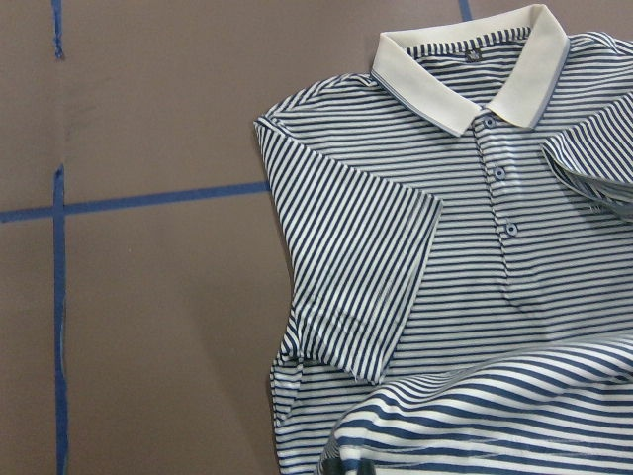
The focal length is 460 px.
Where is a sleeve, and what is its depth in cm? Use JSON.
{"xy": [359, 230], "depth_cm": 40.3}
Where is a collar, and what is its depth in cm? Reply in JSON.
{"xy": [519, 101], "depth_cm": 43.4}
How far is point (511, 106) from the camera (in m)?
0.431
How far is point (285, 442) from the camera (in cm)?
36.8
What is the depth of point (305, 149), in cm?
41.8
